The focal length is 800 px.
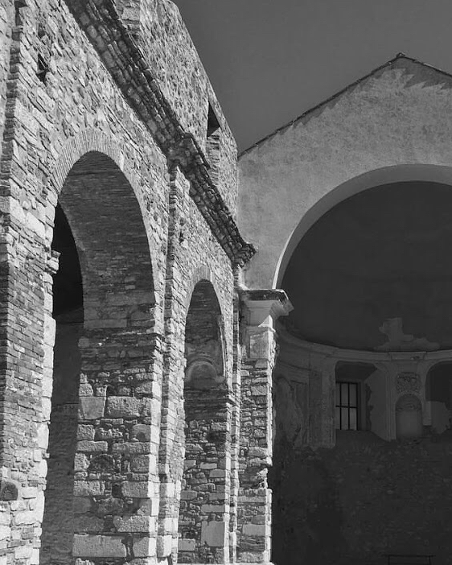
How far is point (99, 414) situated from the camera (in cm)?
1003

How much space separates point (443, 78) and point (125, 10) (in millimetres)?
7574

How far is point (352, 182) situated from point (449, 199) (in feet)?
17.8

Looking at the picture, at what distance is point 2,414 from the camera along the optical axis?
6251mm

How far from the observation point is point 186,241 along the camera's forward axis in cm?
1161

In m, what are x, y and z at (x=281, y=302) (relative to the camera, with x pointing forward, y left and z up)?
(15.29, -1.05, -0.38)

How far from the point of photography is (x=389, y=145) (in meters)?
15.7

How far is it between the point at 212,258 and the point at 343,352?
7.75 metres

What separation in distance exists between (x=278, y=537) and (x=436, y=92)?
33.0 feet

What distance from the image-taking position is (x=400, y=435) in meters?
19.9

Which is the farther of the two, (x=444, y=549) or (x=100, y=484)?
(x=444, y=549)

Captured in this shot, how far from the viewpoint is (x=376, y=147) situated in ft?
51.5

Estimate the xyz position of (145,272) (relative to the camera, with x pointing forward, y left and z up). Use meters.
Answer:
(10.26, 1.02, 0.12)

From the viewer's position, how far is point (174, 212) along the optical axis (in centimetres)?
1107

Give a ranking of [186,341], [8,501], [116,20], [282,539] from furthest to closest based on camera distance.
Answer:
1. [282,539]
2. [186,341]
3. [116,20]
4. [8,501]

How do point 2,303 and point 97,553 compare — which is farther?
point 97,553

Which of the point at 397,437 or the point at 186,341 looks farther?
the point at 397,437

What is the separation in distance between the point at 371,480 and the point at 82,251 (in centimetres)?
1183

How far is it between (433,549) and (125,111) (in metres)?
13.8

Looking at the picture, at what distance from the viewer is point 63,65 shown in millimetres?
8022

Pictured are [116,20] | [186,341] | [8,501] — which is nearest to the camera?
[8,501]

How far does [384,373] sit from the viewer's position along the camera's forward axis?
20478mm

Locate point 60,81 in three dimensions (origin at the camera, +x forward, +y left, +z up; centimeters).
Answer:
(791, 157, 191)
